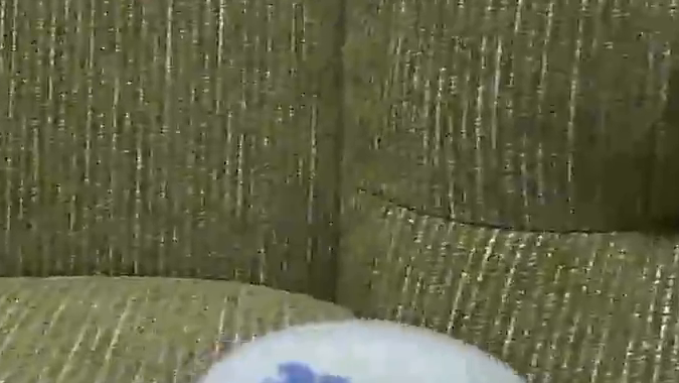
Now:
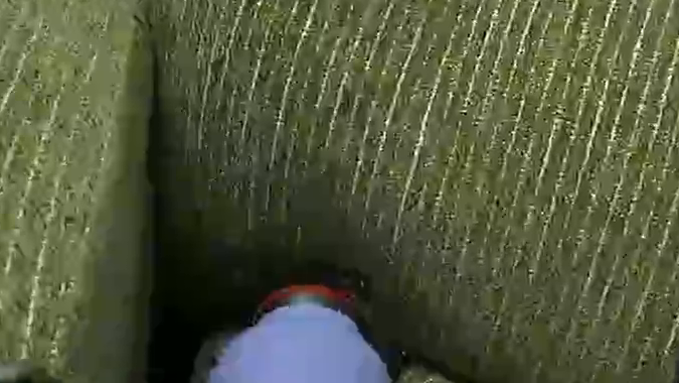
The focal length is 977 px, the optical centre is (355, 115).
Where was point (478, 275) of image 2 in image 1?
out of view
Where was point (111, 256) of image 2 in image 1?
out of view
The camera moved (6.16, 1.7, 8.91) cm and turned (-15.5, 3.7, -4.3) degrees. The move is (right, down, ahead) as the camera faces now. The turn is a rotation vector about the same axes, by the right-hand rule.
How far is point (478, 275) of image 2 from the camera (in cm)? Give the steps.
Match in image 1: out of view, so can't triangulate
Depth by eye ≈ 41.4 cm
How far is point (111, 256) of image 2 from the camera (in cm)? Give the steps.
Match in image 1: out of view, so can't triangulate
Depth by eye ≈ 29.2 cm
